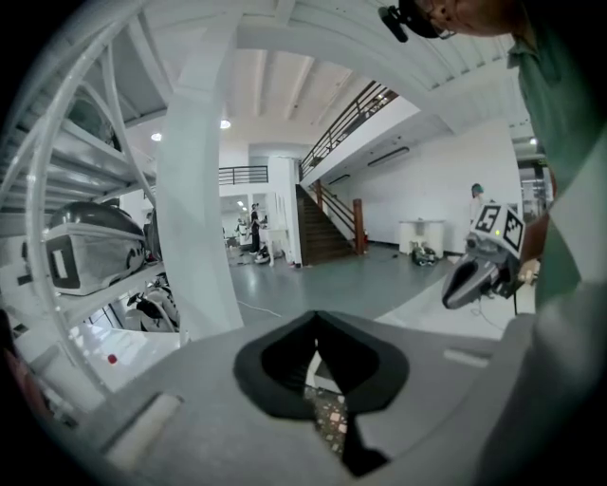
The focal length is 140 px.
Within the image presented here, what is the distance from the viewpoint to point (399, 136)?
234.4 cm

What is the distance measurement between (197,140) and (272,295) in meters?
1.681

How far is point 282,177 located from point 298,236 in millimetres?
1451

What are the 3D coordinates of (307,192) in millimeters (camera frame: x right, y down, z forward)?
(-55, -2058, 5614)

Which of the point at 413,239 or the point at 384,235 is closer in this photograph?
the point at 413,239

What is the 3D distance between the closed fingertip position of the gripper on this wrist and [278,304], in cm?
158.6

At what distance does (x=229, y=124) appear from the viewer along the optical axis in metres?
3.820

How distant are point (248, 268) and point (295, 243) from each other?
3.725 ft

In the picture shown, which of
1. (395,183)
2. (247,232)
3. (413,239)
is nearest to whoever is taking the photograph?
(413,239)

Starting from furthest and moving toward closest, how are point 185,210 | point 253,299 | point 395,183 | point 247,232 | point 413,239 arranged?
1. point 247,232
2. point 395,183
3. point 413,239
4. point 253,299
5. point 185,210

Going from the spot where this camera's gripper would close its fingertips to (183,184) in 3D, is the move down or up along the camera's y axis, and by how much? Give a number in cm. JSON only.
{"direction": "up", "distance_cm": 28.6}

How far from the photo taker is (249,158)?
5.081m

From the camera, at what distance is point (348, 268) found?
8.202ft

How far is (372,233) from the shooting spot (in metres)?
4.360

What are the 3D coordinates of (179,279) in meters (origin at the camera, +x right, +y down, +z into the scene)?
(-0.540, 0.153, 0.470)

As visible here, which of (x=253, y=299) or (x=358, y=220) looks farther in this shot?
(x=358, y=220)

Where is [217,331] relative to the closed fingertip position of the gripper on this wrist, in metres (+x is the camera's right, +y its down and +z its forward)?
(-0.432, 0.359, 0.427)

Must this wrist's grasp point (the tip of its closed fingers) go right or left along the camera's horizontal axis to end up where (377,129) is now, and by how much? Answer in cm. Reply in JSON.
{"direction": "right", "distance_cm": 126.5}

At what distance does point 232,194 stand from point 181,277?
5.512 meters

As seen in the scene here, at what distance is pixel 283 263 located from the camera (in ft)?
10.023

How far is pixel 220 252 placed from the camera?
0.647 metres

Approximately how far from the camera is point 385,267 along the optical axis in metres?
2.359

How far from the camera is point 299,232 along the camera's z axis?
277.4 cm

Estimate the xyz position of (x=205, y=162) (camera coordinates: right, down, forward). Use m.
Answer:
(-0.436, -0.338, 0.480)

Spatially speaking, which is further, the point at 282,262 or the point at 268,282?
the point at 282,262

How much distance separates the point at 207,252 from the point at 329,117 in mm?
6580

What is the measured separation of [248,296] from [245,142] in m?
5.720
